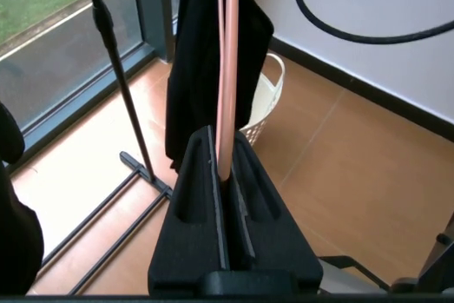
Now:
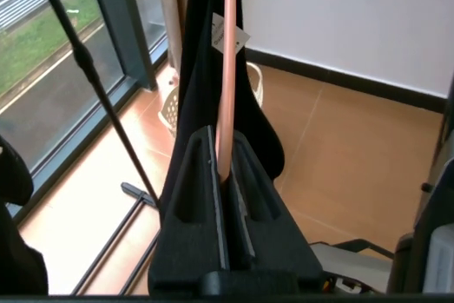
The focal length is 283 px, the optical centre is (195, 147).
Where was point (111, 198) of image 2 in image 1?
[107, 164]
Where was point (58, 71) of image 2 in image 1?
[76, 22]
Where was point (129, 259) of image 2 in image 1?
[115, 228]
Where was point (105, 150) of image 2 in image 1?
[110, 114]
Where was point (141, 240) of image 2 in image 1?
[129, 211]
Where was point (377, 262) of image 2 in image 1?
[358, 282]
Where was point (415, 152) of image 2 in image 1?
[420, 179]
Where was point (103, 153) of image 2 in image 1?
[107, 117]
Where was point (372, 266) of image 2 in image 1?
[353, 286]
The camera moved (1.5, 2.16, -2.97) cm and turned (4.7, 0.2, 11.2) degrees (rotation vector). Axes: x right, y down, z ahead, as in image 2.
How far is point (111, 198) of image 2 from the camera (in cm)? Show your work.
Same point in image 1: (107, 164)
Lens distortion: small
Corrected for the turn = (107, 164) rotated by (-4.7, -0.2, -11.2) degrees = (112, 204)
Parallax in y = 204 − 198 = 6 px, too small to triangulate
Depth ≈ 125.9 cm
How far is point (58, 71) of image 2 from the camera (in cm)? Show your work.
Same point in image 1: (76, 22)
Lens distortion: small
Corrected for the turn = (76, 22) rotated by (-4.7, -0.2, -11.2) degrees = (59, 73)
Parallax in y = 73 − 71 = 2 px, too small to triangulate
Depth ≈ 125.1 cm
